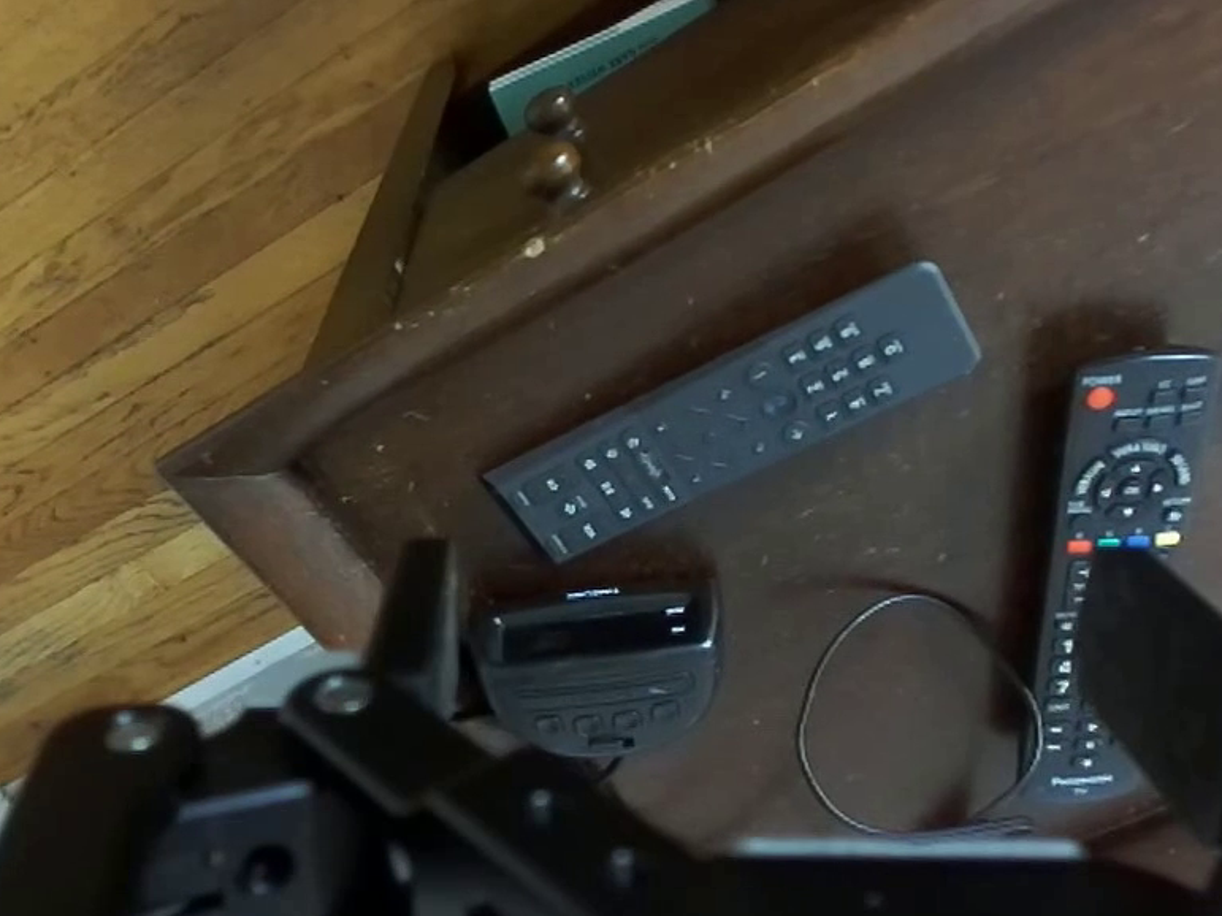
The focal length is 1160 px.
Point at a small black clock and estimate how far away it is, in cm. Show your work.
Position in the image: (603, 690)
Opposite edges: (481, 681), (718, 664)
Span in the image = sqrt((718 - 481)^2 + (681 - 664)^2) = 238 px
True span ≈ 9.3 cm
Distance from the camera = focal length * true span / span in the image = 1160 * 9.3 / 238 = 45.3 cm
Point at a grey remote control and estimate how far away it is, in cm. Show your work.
Position in the image: (734, 412)
Opposite edges: (516, 517), (959, 310)
Span in the image = sqrt((959 - 516)^2 + (517 - 310)^2) = 489 px
True span ≈ 17.0 cm
Distance from the camera = focal length * true span / span in the image = 1160 * 17.0 / 489 = 40.3 cm
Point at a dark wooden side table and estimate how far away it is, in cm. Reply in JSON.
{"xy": [1103, 160], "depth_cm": 37.8}
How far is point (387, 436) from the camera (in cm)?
43.5
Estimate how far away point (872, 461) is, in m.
0.44
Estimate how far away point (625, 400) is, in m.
0.42
